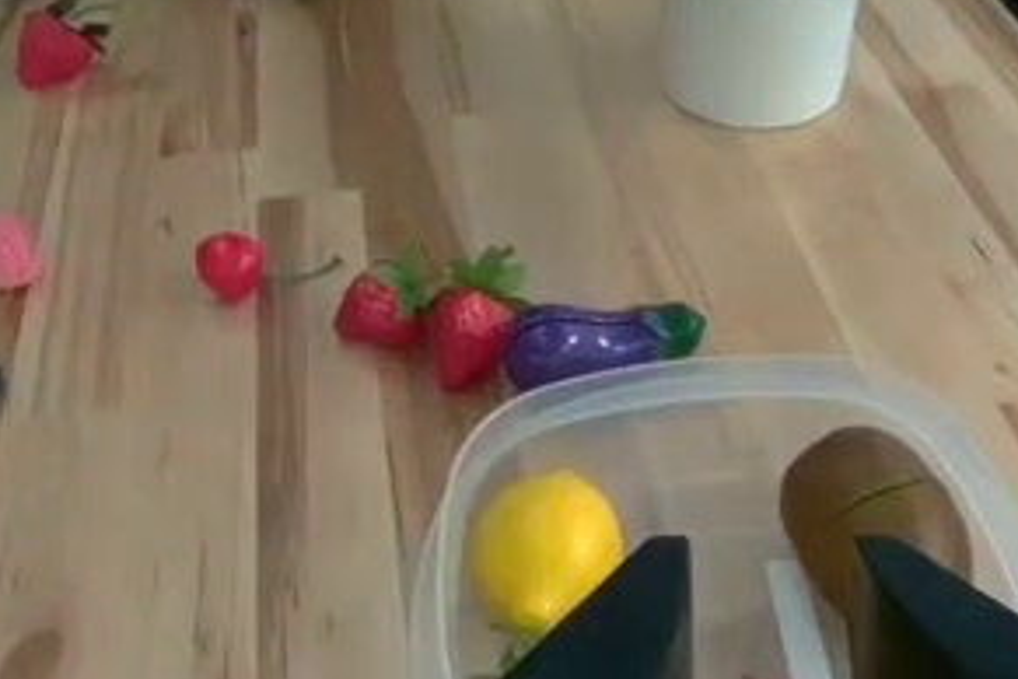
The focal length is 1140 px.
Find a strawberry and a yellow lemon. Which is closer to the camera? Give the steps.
Strawberry: pixel (474, 309), depth ≈ 41.2 cm
Yellow lemon: pixel (543, 537), depth ≈ 33.4 cm
Compare the depths: 33.4 < 41.2
Closer: yellow lemon
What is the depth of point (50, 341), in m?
0.429
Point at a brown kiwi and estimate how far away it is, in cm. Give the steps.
Location: (862, 488)
Edge pixels: (799, 557), (942, 485)
Apparent size = √((942 − 799)² + (557 − 485)²) = 160 px
True size ≈ 4.8 cm
Depth = focal length × true size / apparent size = 1140 × 4.8 / 160 = 34.2 cm
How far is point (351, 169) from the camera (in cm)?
51.3
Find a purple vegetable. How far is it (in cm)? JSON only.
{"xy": [568, 337], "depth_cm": 40.6}
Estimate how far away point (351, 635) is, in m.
0.348
